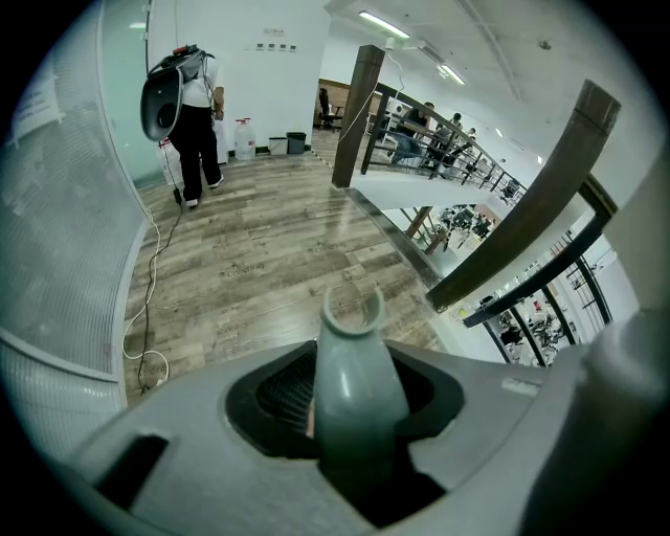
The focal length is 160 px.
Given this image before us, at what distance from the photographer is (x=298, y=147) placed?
2.094m

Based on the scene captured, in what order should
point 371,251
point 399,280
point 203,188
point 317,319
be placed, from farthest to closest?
point 203,188
point 371,251
point 399,280
point 317,319

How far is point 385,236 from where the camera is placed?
1.285 meters

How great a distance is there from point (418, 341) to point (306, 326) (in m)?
0.630

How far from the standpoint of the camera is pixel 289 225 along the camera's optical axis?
1154 mm

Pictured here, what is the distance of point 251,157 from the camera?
1870 millimetres

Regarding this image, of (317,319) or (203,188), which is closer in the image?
(317,319)

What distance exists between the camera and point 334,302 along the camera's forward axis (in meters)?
0.861

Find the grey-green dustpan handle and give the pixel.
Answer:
(351, 361)

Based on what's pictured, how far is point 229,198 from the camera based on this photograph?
1.251m

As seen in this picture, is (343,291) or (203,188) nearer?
(343,291)

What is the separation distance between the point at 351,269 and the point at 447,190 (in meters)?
3.231

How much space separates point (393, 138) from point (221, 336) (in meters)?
3.852

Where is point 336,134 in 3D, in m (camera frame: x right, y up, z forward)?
(-0.054, 3.808, 3.807)

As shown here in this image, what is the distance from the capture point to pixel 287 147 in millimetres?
2029

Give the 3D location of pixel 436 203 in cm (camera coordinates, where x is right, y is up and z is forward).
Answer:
(204.1, 130.4, 288.3)

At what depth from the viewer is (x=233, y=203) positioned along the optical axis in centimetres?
121.5

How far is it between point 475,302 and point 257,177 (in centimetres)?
220.6
